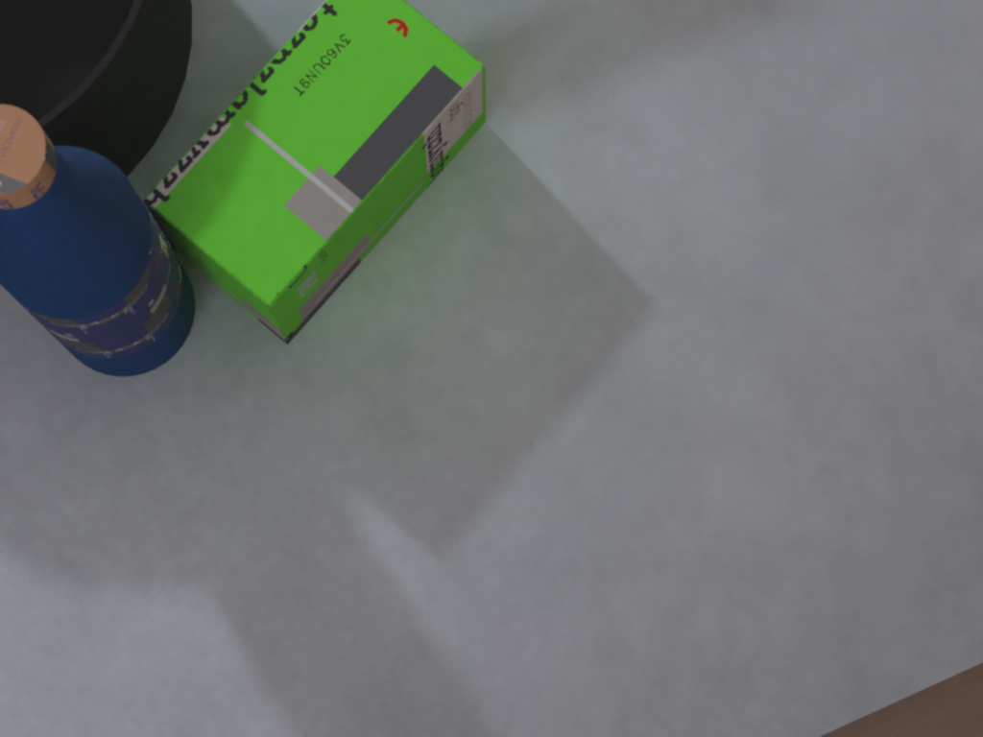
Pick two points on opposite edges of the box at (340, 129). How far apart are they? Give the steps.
True size ≈ 14.1 cm
Edge pixels: (209, 278), (435, 24)
Size in the image = √((435 - 209)² + (278 - 24)²) = 340 px
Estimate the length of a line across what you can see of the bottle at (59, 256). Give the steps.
True size ≈ 5.8 cm
Edge pixels: (17, 300), (131, 185)
Size in the image = √((131 - 17)² + (300 - 185)²) = 162 px
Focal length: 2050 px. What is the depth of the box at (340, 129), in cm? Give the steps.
Distance from the camera = focal length × true size / size in the image = 2050 × 14.1 / 340 = 85.0 cm
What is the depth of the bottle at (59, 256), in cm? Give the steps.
Distance from the camera = focal length × true size / size in the image = 2050 × 5.8 / 162 = 73.4 cm
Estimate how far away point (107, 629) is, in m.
0.853
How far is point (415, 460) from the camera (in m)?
0.866
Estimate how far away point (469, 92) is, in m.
0.832
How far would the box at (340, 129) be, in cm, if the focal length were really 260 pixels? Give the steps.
Distance from the camera = focal length × true size / size in the image = 260 × 14.1 / 340 = 10.8 cm
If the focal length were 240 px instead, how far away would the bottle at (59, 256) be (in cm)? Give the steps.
Distance from the camera = focal length × true size / size in the image = 240 × 5.8 / 162 = 8.6 cm
